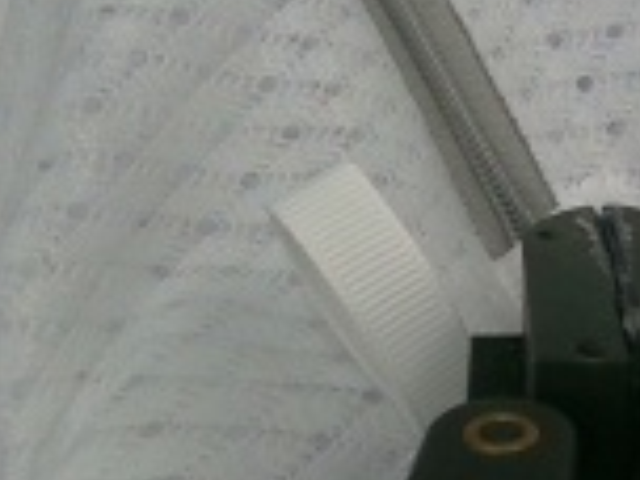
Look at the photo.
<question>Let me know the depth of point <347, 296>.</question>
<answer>Approx. 9.4 cm.</answer>
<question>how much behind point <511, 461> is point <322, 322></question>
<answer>Approx. 3.8 cm.</answer>
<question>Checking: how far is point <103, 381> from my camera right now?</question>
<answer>Approx. 11.1 cm.</answer>
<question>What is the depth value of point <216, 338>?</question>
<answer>Approx. 10.7 cm.</answer>
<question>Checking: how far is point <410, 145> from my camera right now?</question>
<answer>Approx. 11.6 cm.</answer>
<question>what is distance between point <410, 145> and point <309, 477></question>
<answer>Approx. 4.3 cm.</answer>
